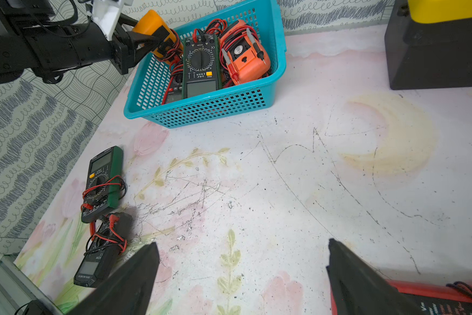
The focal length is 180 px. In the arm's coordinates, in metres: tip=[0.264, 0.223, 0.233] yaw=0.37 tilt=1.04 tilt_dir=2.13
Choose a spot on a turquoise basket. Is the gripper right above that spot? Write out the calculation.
Turquoise basket: at (248, 97)
Where the gripper would land: (285, 264)
Offset right in the picture ≈ -0.032 m
Offset up in the picture ≈ 0.264 m
Picture right, in the arm's axes = (cos(yaw), sin(yaw)) = (cos(0.37), sin(0.37)) = (0.932, 0.362)
Picture up, in the arm's axes = (-sin(yaw), cos(yaw)) = (-0.362, 0.932)
Move = offset right * picture right + offset up * picture up = -0.032 * (0.932, 0.362) + 0.264 * (-0.362, 0.932) = (-0.125, 0.234) m
Goal = tip + move = (0.264, 0.223) + (-0.125, 0.234) = (0.139, 0.457) m
Distance to move = sqrt((-0.125)^2 + 0.234^2) = 0.265 m
Lined up (within 0.02 m)? 0.265 >= 0.02, so no
